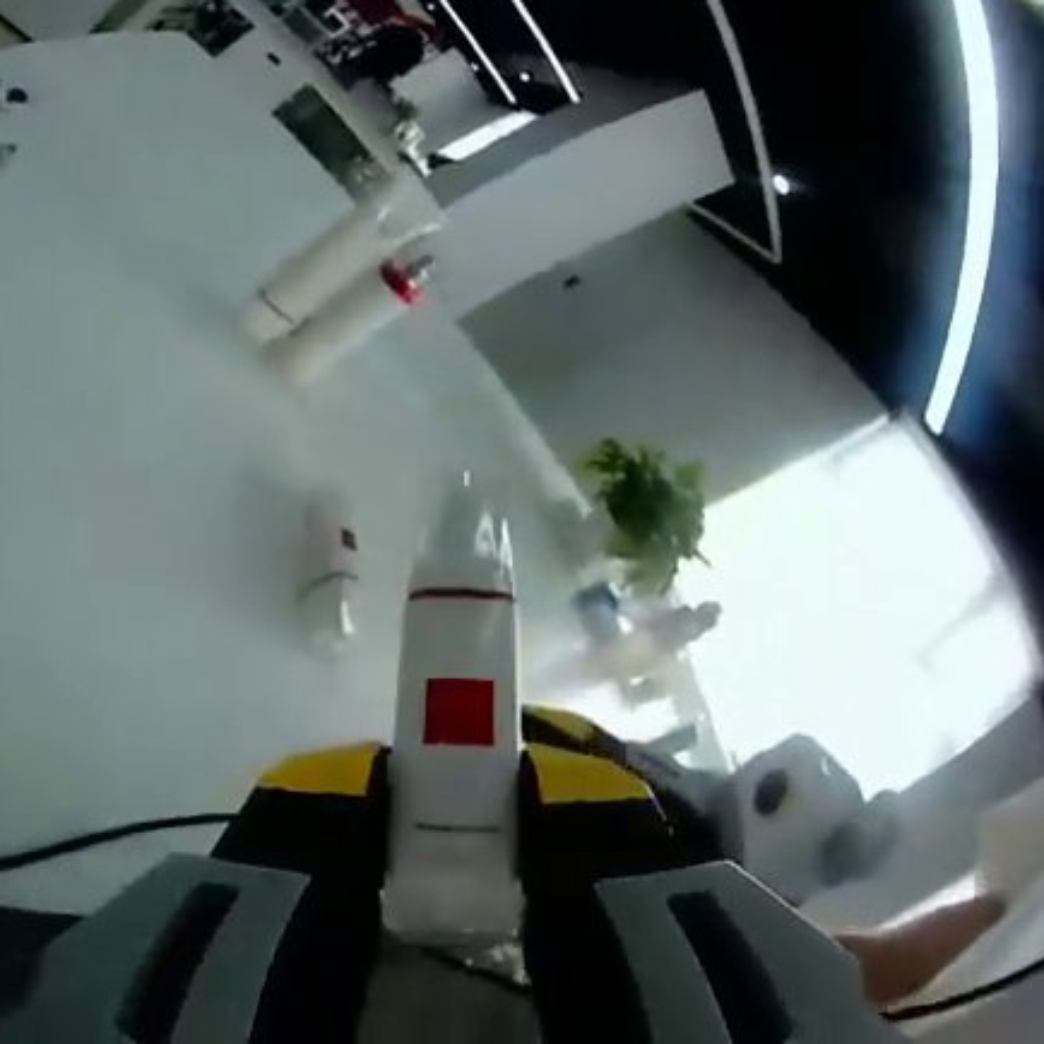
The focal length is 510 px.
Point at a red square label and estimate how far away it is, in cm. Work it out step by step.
Location: (453, 720)
Endpoints: (424, 713), (494, 713)
Size in pixels = 494 − 424 = 70 px
Real size ≈ 1.5 cm
Depth = focal length × real size ÷ size in pixels = 510 × 1.5 ÷ 70 = 10.9 cm
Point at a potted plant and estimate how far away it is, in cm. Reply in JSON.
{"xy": [643, 489], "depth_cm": 109.0}
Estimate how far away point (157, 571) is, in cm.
22.0
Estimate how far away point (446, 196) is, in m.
2.338
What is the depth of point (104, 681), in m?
0.168
